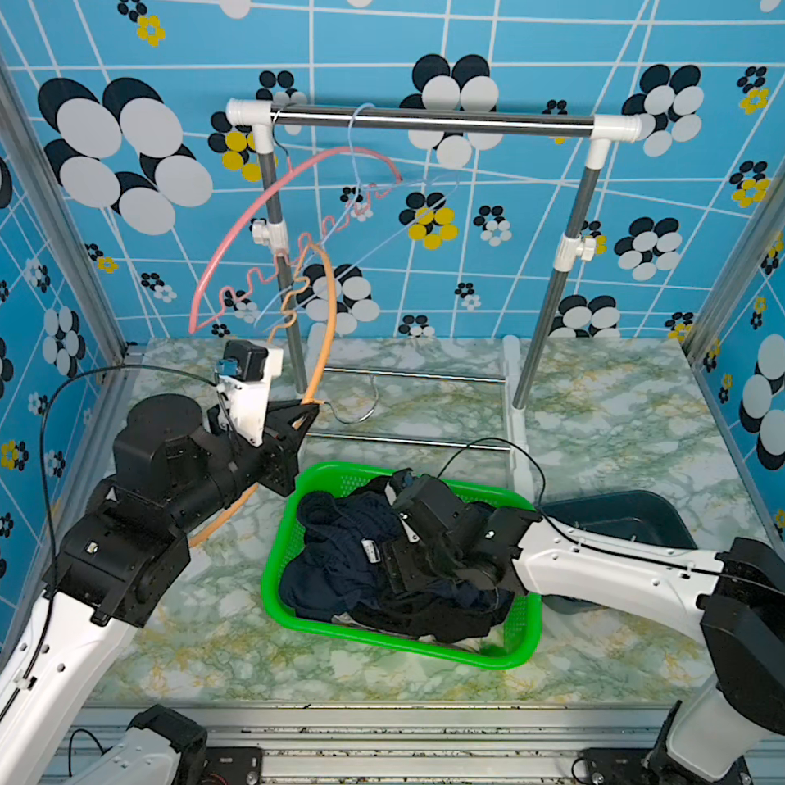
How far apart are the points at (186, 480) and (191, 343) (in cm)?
81.7
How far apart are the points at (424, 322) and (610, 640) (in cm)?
66.5
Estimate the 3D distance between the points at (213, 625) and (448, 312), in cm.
72.5
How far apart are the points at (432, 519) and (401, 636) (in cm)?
20.8
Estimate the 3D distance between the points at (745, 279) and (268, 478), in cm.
97.6
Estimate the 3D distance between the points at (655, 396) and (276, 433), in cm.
87.5
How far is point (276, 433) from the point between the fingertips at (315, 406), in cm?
10.0
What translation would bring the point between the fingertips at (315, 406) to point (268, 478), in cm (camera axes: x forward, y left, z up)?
-6.6, 4.0, -6.9
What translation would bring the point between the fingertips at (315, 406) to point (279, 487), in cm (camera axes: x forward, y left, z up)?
-7.1, 2.9, -7.7
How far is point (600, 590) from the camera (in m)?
0.538
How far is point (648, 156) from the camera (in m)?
0.955
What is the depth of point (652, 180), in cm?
97.3
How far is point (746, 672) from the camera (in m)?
0.443
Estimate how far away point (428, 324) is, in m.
1.229
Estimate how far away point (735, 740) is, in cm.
55.1
